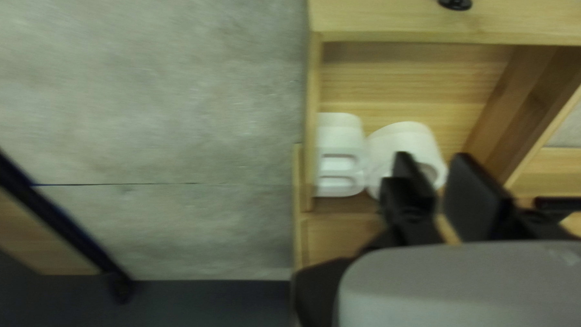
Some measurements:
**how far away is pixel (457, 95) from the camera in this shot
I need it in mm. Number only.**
272

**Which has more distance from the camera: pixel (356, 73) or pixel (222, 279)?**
pixel (222, 279)

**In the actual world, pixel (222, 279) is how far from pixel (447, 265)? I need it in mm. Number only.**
611

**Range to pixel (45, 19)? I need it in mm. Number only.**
234

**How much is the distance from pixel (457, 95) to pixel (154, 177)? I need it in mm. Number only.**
309

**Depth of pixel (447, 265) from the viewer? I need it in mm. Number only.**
76

